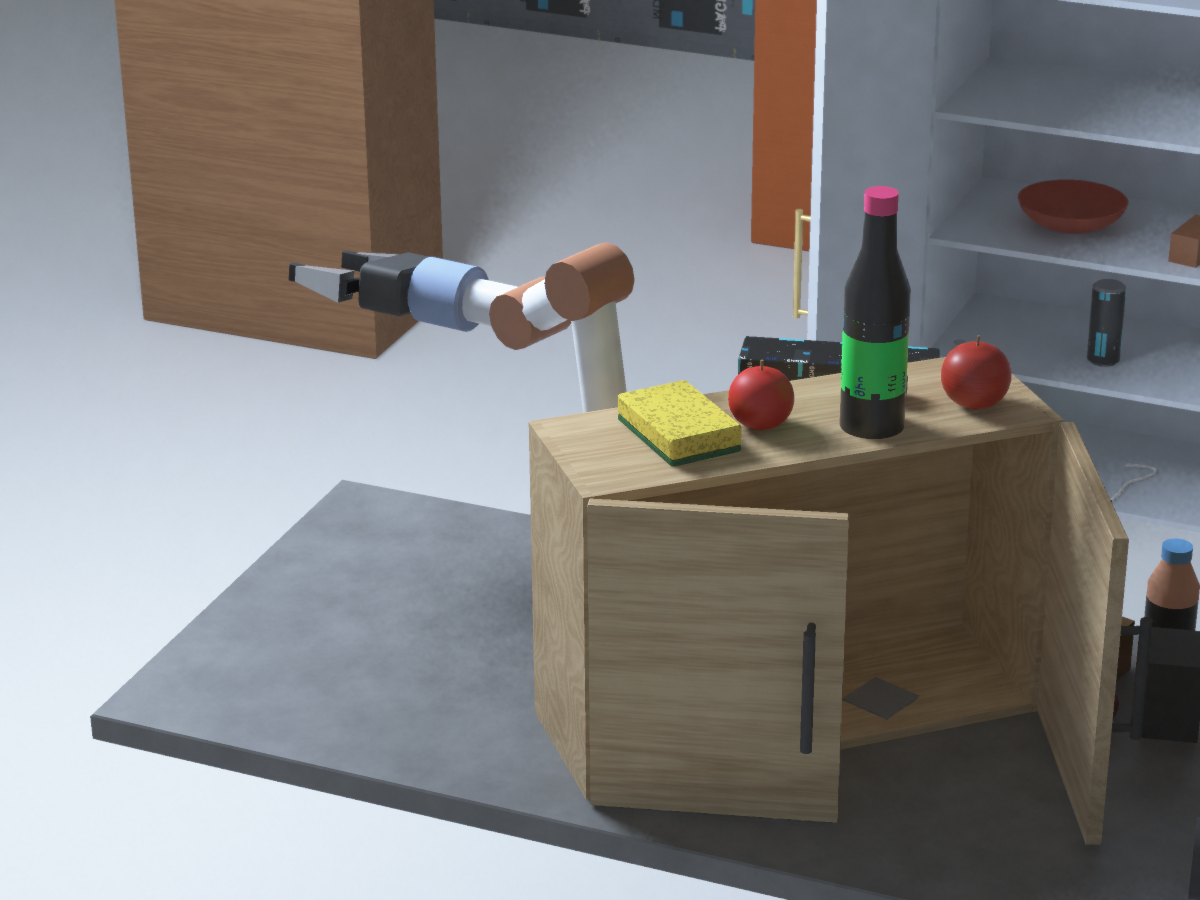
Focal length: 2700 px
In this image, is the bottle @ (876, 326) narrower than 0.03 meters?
no
